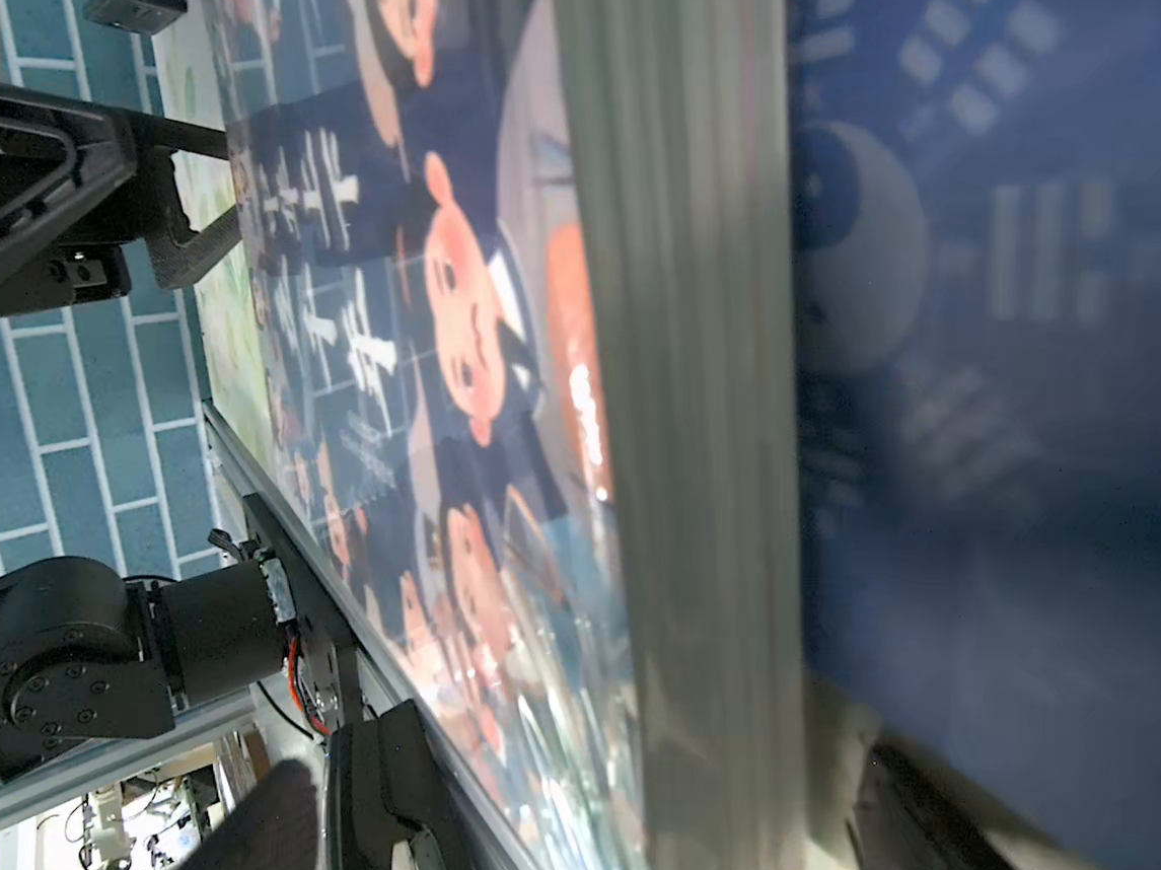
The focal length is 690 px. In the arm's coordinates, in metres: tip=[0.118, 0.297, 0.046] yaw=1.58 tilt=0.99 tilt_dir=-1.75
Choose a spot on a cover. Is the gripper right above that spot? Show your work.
Cover: pixel (393, 308)
Going straight down, the gripper lands at: (571, 788)
Offset right in the picture ≈ -0.047 m
Offset up in the picture ≈ 0.055 m
Picture right, in the arm's axes = (cos(yaw), sin(yaw)) = (cos(1.58), sin(1.58)) = (-0.009, 1.000)
Picture up, in the arm's axes = (-sin(yaw), cos(yaw)) = (-1.000, -0.009)
Move = offset right × picture right + offset up × picture up = -0.047 × (-0.009, 1.000) + 0.055 × (-1.000, -0.009) = (-0.055, -0.047) m
Target = tip + move = (0.118, 0.297) + (-0.055, -0.047) = (0.063, 0.250) m
Distance to move = √((-0.055)² + (-0.047)²) = 0.072 m
Lined up (within 0.02 m)? 0.072 ≥ 0.02, so no
